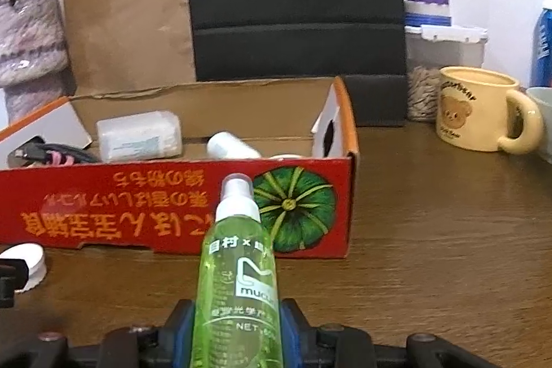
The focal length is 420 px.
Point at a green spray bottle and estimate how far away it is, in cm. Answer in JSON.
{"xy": [237, 349], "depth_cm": 11.5}
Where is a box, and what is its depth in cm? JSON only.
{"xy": [158, 206], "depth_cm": 27.0}
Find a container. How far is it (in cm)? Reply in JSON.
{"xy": [432, 48], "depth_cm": 44.7}
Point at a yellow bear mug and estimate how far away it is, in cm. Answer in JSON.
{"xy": [478, 106], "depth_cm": 38.5}
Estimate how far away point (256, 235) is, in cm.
16.7
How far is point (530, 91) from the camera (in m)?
0.389
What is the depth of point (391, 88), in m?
0.473
